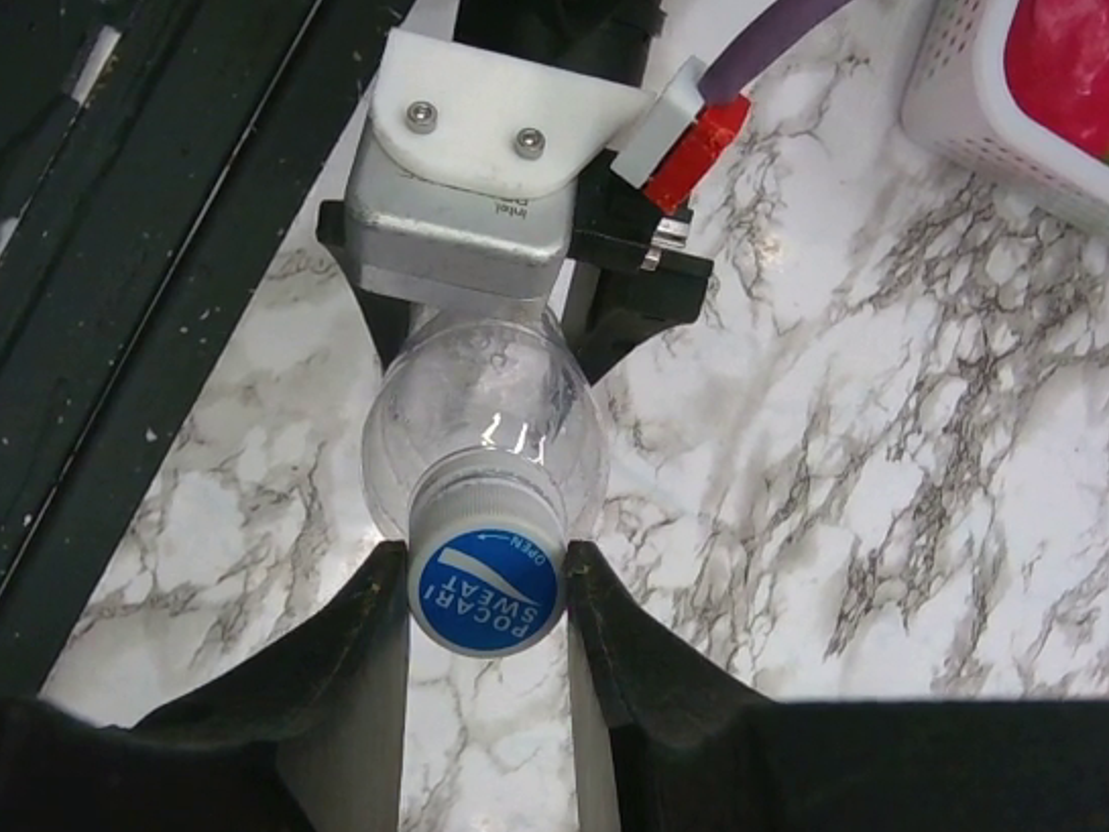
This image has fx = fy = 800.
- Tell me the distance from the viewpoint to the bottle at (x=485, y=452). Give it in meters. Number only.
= 0.156
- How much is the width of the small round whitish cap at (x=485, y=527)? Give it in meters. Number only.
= 0.025
